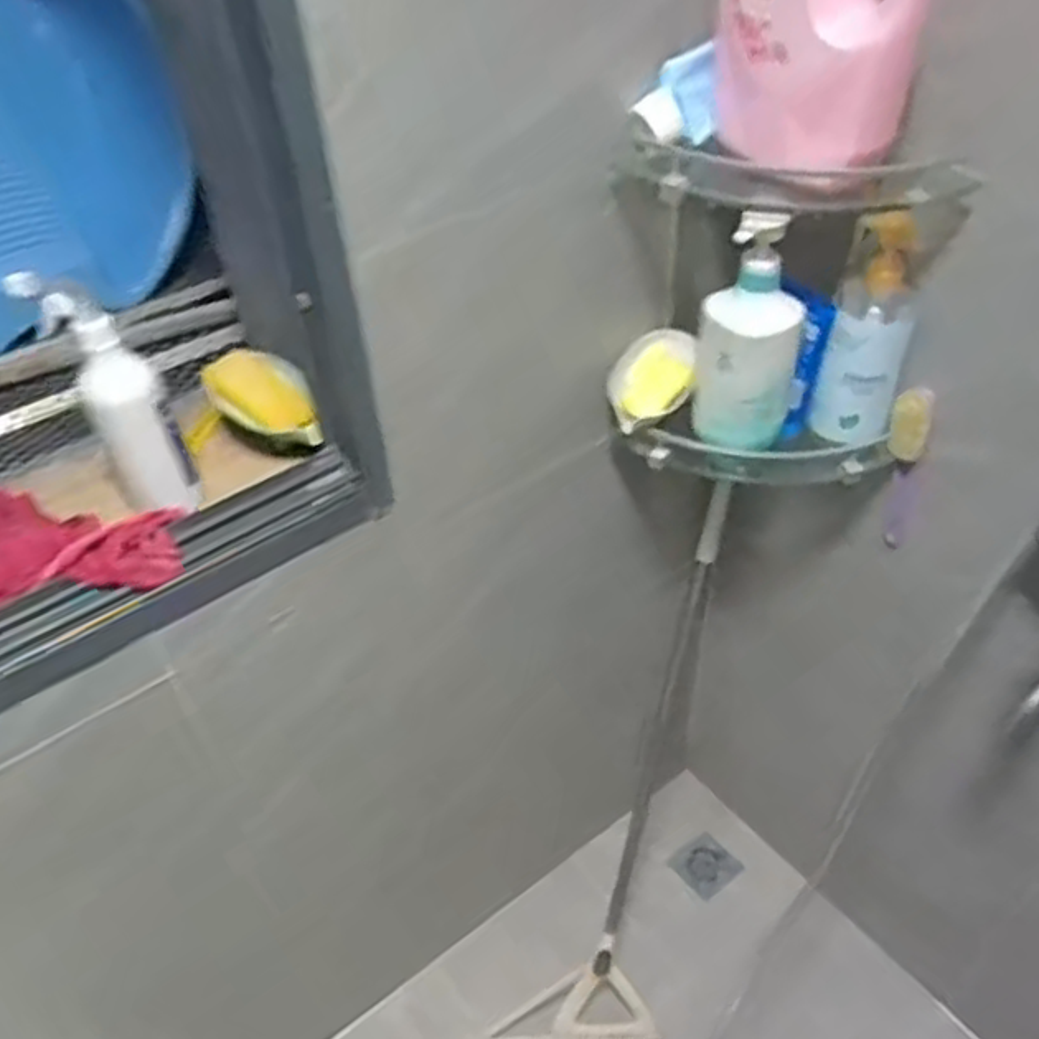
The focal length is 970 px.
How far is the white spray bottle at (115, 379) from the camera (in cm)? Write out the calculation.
Endpoints: (54, 282), (186, 514)
Actual size ≈ 23.2 cm
Size in the image = √((186 − 54)² + (514 − 282)²) = 267 px
Depth = focal length × actual size / size in the image = 970 × 23.2 / 267 = 84.3 cm
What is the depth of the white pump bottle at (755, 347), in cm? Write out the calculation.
Endpoints: (764, 216), (739, 453)
Actual size ≈ 22.5 cm
Size in the image = √((764 − 739)² + (453 − 216)²) = 238 px
Depth = focal length × actual size / size in the image = 970 × 22.5 / 238 = 91.7 cm
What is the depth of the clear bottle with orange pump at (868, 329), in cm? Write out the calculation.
Endpoints: (901, 210), (842, 446)
Actual size ≈ 23.5 cm
Size in the image = √((901 − 842)² + (446 − 210)²) = 243 px
Depth = focal length × actual size / size in the image = 970 × 23.5 / 243 = 93.8 cm
